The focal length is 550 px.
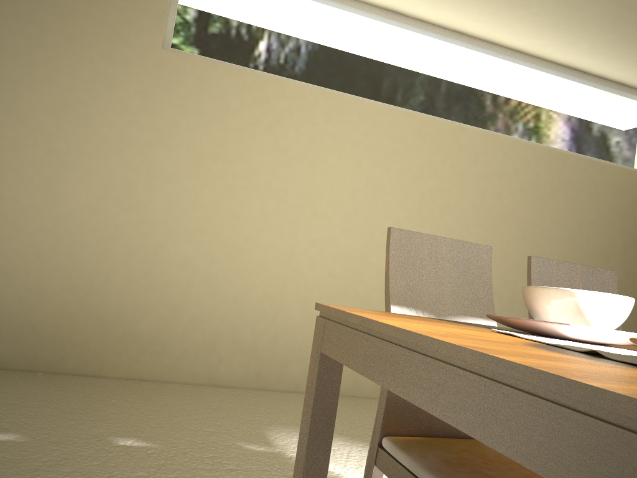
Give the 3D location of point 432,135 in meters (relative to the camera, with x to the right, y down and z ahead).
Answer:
(0.89, -0.81, 4.34)

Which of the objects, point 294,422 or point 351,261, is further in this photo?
point 351,261

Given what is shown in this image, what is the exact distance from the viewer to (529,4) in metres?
3.95

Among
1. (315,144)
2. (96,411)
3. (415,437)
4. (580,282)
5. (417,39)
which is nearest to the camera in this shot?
(415,437)

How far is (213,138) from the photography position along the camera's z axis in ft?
12.5

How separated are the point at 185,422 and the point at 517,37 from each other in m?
3.82

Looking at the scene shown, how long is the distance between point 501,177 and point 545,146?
62 centimetres

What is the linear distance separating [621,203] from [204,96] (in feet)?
12.2

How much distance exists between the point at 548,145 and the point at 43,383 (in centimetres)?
429

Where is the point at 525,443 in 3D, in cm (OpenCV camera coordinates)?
(22, 21, 57)

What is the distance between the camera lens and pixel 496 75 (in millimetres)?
4669

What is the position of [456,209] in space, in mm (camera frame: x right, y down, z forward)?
(1097, -235, 4394)

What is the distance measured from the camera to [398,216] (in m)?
4.23

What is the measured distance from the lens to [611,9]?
12.7 ft

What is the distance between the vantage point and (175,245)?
3.72 meters

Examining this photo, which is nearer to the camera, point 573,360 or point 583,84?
point 573,360

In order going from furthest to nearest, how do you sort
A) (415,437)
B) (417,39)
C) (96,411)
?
(417,39)
(96,411)
(415,437)

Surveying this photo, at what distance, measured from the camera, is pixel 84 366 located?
353 centimetres

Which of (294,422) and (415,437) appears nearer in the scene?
(415,437)

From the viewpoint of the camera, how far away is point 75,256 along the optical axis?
3.52 meters

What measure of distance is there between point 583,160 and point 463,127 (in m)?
1.22

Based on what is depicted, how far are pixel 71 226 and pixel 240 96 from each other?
1.43 metres

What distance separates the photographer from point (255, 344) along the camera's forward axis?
3872mm
